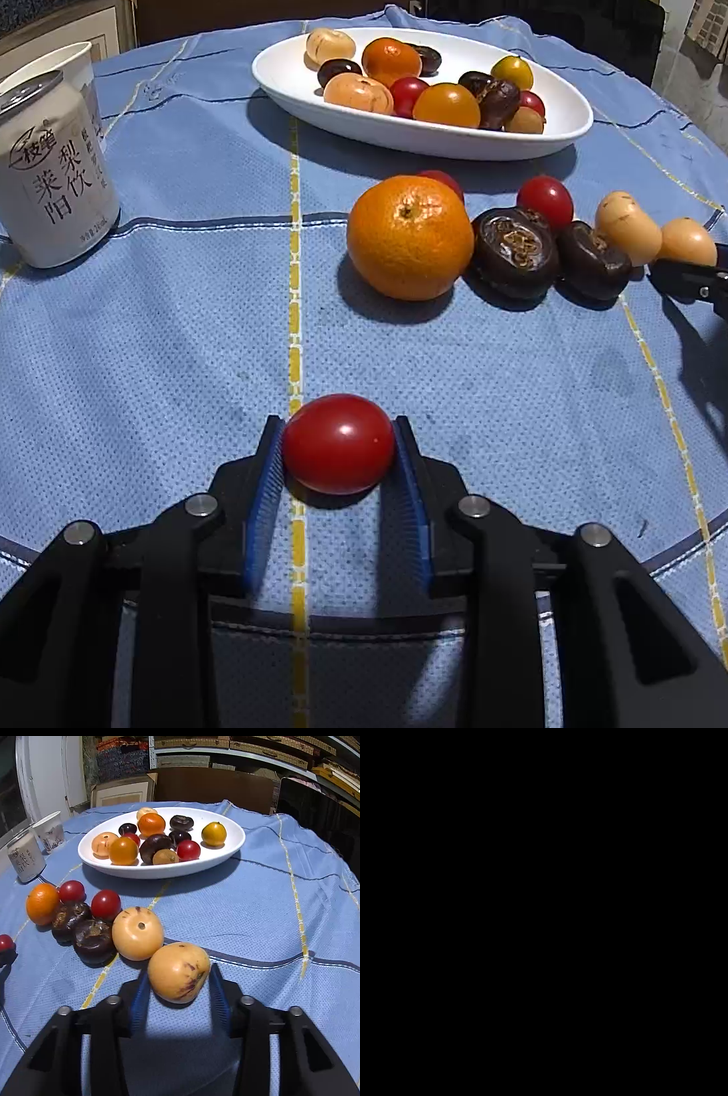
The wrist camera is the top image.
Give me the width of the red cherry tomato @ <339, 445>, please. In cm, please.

Around 3.1 cm.

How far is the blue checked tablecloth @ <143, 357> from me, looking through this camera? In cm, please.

Around 14.5 cm.

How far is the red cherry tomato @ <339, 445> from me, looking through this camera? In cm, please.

Around 10.1 cm.

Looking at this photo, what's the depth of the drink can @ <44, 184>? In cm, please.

Around 13.7 cm.

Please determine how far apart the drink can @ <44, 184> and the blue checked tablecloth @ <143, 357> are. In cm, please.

Around 9.2 cm.

